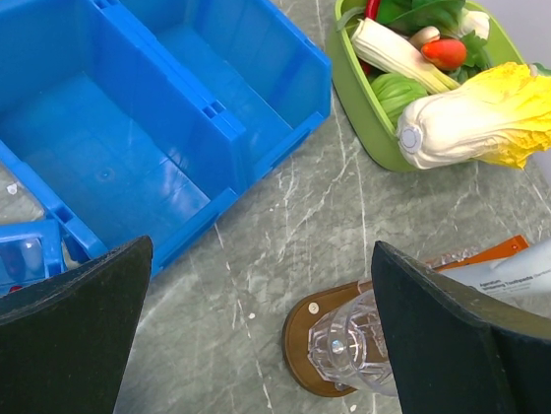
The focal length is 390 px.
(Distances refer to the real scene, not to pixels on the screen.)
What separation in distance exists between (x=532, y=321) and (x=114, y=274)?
4.18 inches

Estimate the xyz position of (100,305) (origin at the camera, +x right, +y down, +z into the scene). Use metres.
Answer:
(-0.048, 0.027, 0.106)

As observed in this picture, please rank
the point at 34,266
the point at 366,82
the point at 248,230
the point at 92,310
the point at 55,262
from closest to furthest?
the point at 92,310, the point at 55,262, the point at 34,266, the point at 248,230, the point at 366,82

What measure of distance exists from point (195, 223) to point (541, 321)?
302mm

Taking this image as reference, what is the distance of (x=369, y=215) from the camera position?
497 mm

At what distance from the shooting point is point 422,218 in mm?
530

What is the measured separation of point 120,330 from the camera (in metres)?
0.120

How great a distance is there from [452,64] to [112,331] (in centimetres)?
56.8

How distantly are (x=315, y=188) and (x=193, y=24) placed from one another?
0.263 m

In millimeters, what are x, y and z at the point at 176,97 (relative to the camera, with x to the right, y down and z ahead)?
(-87, -97, 338)

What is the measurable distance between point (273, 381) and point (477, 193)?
0.424 metres

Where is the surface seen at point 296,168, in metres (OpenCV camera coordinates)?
(0.026, -0.049, 0.483)

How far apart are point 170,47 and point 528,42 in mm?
642

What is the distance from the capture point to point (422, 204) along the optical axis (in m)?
0.539

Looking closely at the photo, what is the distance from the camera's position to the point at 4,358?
0.069 meters

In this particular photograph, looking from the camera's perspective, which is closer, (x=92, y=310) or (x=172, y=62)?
(x=92, y=310)

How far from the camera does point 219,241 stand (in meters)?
0.411

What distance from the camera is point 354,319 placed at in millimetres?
313

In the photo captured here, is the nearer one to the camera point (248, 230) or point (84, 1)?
point (84, 1)

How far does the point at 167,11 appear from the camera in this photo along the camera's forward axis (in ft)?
1.481

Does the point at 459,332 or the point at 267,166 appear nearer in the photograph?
the point at 459,332

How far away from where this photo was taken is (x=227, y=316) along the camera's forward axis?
38.6 cm

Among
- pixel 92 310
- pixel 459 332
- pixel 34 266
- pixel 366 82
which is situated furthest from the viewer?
pixel 366 82
